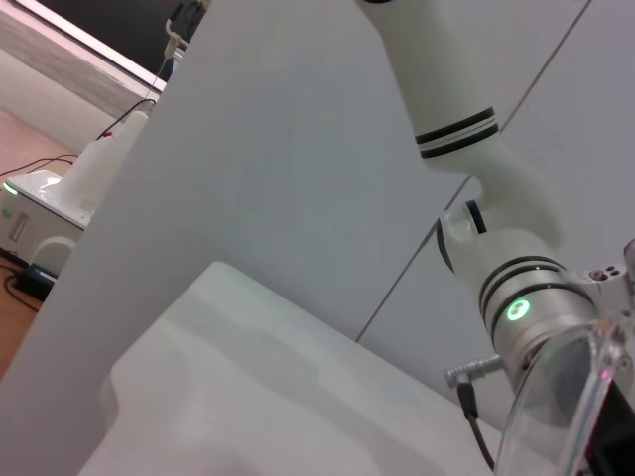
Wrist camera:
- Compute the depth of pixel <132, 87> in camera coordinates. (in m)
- Roughly 4.278 metres
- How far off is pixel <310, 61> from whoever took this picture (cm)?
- Roughly 77.1 centimetres
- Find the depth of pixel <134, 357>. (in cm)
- Roughly 45.3 centimetres
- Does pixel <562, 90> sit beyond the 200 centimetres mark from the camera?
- No
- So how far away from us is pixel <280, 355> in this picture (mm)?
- Roughly 632 millimetres
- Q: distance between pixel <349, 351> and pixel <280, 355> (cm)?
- Roughly 16.8 centimetres
